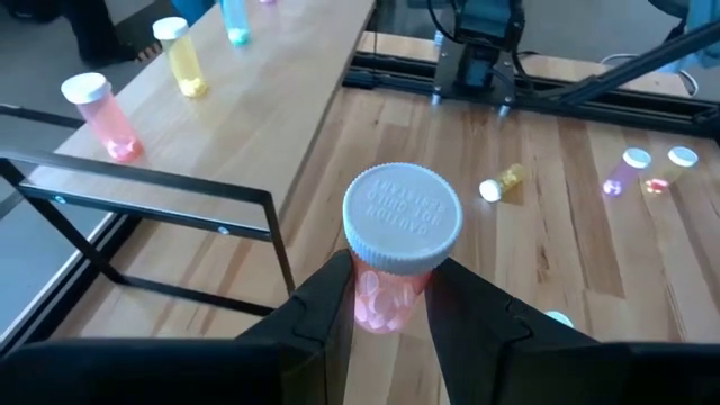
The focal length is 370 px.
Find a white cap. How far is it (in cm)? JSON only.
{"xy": [401, 221], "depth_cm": 7.9}
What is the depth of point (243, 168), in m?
0.279
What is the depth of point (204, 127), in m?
0.308
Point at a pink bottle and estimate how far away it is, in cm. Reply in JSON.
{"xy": [104, 113], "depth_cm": 25.4}
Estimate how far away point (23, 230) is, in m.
1.387
